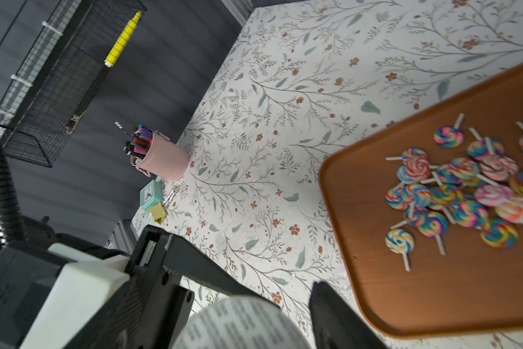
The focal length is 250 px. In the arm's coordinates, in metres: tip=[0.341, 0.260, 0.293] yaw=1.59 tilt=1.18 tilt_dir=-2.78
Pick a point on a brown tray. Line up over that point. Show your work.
Brown tray: pixel (483, 289)
Where the gripper would land: (385, 323)
Gap right in the image ≈ 0.091 m
Gap up in the image ≈ 0.024 m
Image right, in the arm's axes = (cos(yaw), sin(yaw)) = (cos(1.59), sin(1.59)) = (-0.019, 1.000)
Image up, in the arm's axes = (-sin(yaw), cos(yaw)) = (-1.000, -0.019)
Move = gap right × image right + gap up × image up = 0.091 × (-0.019, 1.000) + 0.024 × (-1.000, -0.019) = (-0.026, 0.091) m
New position = tip + move = (0.341, 0.260) + (-0.026, 0.091) = (0.315, 0.351) m
Distance to move = √((-0.026)² + 0.091²) = 0.095 m
Lined up to begin with (within 0.02 m)? 0.095 ≥ 0.02, so no
